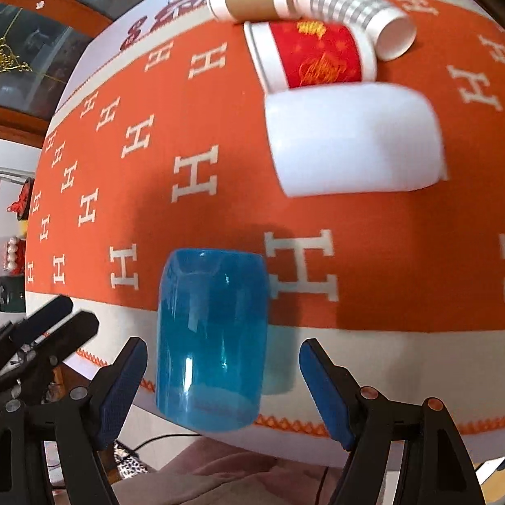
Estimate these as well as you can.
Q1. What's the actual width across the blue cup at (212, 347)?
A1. 0.065 metres

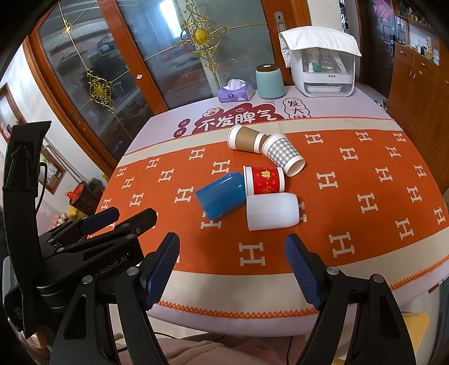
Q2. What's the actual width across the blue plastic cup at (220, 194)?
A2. 0.067 metres

